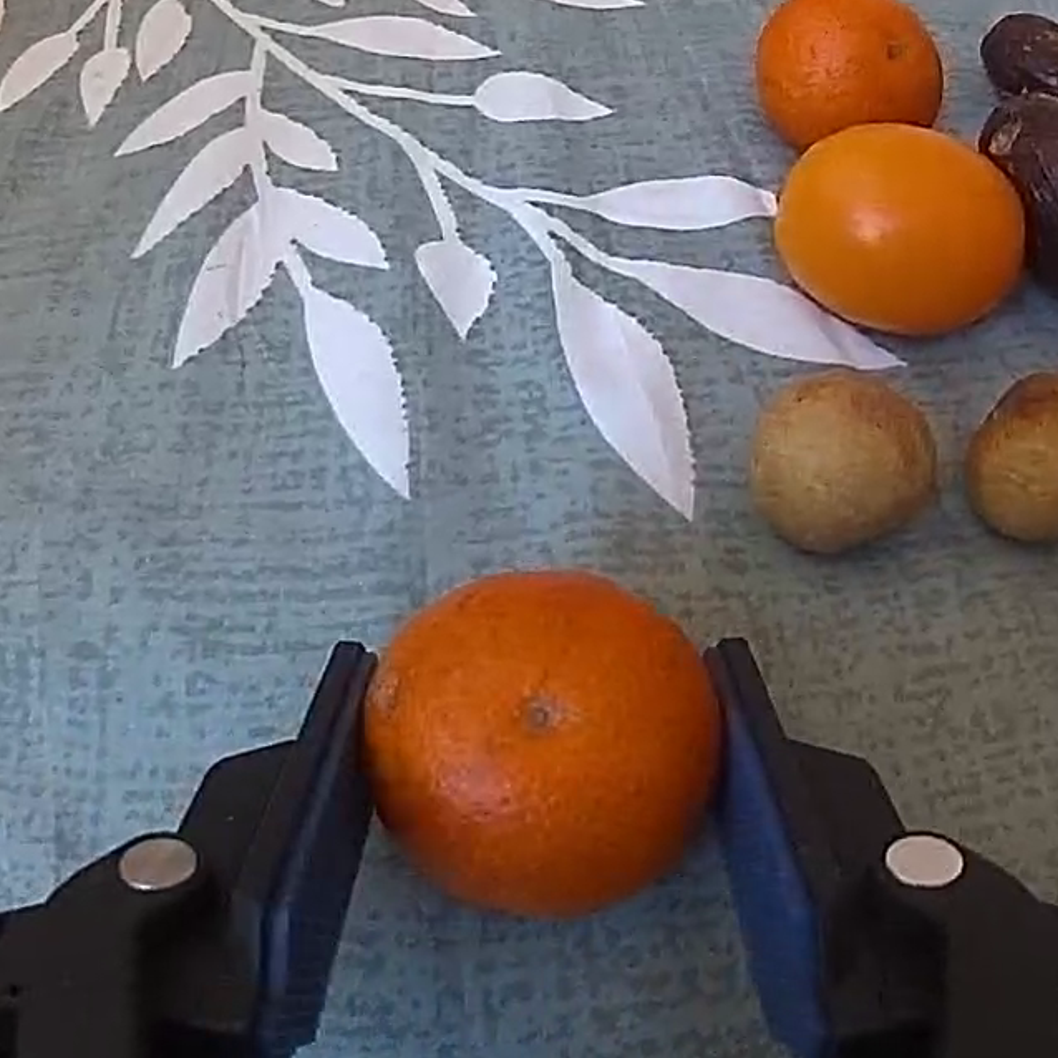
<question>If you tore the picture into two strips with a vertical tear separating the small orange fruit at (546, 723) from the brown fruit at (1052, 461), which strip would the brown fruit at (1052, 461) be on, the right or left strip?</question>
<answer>right</answer>
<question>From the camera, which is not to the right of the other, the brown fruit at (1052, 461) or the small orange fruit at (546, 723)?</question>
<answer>the small orange fruit</answer>
